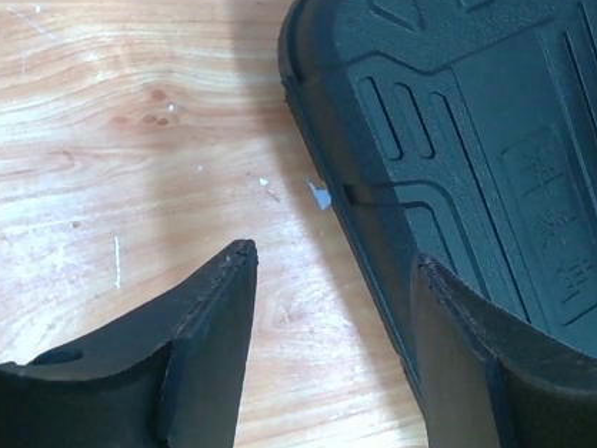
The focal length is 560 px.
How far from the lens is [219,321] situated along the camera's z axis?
0.350 feet

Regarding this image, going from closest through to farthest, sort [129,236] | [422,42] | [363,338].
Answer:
[422,42] < [129,236] < [363,338]

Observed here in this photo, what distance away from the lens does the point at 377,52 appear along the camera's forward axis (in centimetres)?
19.1

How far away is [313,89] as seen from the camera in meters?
0.202

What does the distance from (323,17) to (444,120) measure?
57 mm

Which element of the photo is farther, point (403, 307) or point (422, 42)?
point (403, 307)

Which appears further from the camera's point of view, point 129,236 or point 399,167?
point 129,236

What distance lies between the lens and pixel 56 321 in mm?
238

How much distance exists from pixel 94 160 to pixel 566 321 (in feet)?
0.676

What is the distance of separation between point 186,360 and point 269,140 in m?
0.177

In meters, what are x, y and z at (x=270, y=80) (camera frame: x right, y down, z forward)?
(-0.012, -0.065, 0.250)

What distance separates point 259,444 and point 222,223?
10.5 cm

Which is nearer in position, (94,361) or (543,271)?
(94,361)

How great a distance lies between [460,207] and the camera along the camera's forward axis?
205mm

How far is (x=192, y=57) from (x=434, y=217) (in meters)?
0.124

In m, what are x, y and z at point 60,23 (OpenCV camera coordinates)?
(-0.096, -0.081, 0.225)

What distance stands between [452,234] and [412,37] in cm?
7.4

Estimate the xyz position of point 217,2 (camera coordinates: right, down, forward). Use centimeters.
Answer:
(-3.5, -9.7, 24.0)

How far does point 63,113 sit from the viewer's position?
0.230 m

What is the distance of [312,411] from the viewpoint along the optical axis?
272mm

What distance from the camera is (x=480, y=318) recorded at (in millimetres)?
95

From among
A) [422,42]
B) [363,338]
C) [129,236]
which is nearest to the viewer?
[422,42]

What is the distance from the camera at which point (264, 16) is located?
246 millimetres
